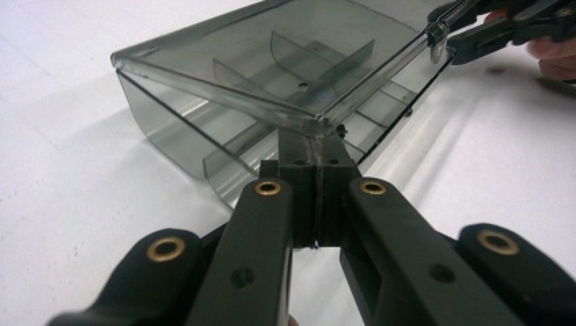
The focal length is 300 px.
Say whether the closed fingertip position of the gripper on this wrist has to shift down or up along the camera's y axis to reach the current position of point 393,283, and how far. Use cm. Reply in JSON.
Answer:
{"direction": "down", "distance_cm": 2.8}

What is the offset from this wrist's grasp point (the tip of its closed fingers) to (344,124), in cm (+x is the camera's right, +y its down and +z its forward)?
(3.5, -2.3, 10.1)

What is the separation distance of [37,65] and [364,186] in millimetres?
244

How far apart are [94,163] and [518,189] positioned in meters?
0.261

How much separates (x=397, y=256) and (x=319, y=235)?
3.5cm

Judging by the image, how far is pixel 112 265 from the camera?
129mm

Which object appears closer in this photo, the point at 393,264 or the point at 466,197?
the point at 393,264

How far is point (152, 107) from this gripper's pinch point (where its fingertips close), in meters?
0.081

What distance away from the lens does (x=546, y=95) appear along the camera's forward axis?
0.276 metres

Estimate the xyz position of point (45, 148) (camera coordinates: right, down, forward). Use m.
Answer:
(-0.135, -0.008, 0.163)

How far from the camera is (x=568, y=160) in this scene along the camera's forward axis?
0.219 m

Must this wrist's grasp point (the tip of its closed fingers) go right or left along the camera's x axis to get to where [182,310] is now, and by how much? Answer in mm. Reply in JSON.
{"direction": "left", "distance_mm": 24}

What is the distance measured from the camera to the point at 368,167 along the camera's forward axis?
7.32 inches

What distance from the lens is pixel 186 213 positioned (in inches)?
5.89

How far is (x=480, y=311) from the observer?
0.150 feet

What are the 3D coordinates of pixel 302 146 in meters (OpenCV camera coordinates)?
(0.005, -0.006, 0.100)

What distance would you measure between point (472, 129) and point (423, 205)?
0.316ft

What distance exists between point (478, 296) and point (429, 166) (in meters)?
0.161

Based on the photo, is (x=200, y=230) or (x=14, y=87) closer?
(x=200, y=230)

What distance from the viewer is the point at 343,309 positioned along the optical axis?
0.131 m

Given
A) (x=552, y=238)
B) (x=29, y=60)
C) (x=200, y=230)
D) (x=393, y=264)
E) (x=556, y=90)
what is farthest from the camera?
(x=556, y=90)

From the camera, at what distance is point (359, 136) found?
203mm

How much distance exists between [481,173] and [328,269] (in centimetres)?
13.2

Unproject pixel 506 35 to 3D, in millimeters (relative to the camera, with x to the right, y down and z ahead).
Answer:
(163, -95, 218)

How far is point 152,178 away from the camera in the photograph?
0.160 metres

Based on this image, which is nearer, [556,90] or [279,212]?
[279,212]

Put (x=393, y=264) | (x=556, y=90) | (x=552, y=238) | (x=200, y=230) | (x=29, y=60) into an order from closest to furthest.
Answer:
(x=393, y=264) → (x=200, y=230) → (x=552, y=238) → (x=29, y=60) → (x=556, y=90)
